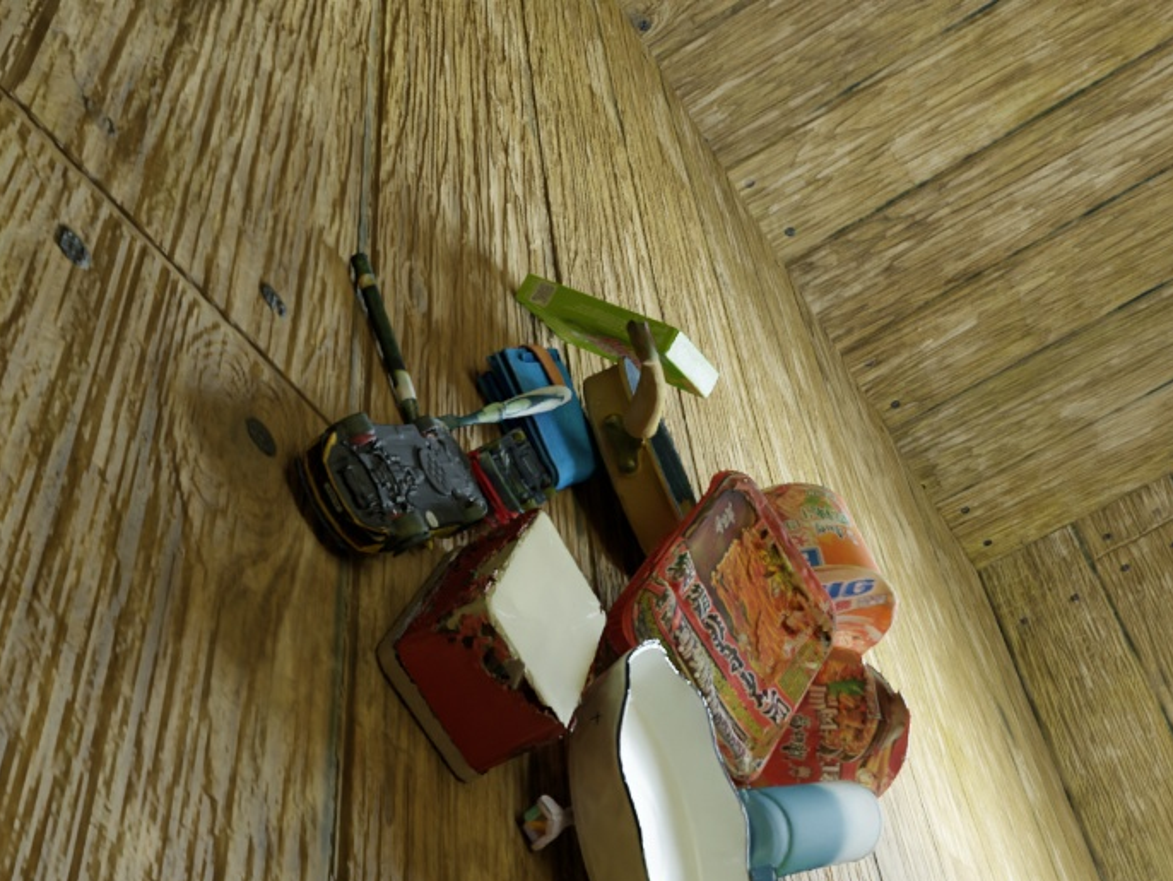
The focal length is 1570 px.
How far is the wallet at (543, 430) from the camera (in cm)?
113.4
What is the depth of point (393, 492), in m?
0.803
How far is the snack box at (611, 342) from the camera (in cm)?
126.5
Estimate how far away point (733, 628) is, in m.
1.063
